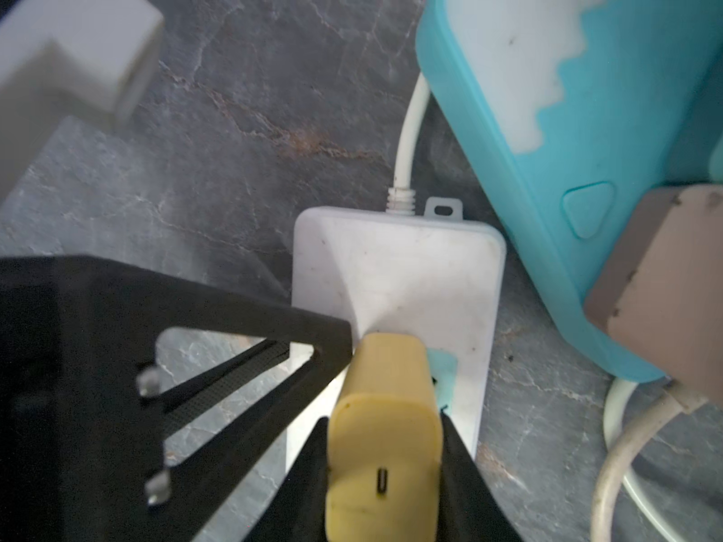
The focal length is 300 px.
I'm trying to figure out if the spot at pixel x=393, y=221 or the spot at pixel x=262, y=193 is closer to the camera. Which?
The closer one is the spot at pixel x=393, y=221.

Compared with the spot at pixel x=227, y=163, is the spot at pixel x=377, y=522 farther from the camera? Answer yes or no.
no

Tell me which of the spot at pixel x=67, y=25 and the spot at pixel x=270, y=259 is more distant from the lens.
That's the spot at pixel x=270, y=259.

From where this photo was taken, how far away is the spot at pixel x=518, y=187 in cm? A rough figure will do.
The camera is 9 cm from the spot at pixel x=518, y=187.

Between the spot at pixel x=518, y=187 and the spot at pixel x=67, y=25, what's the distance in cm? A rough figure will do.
About 11 cm apart.

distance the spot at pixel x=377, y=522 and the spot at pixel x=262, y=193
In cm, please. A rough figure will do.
Just about 13 cm.

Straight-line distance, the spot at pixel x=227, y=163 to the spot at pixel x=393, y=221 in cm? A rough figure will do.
It comes to 9 cm.

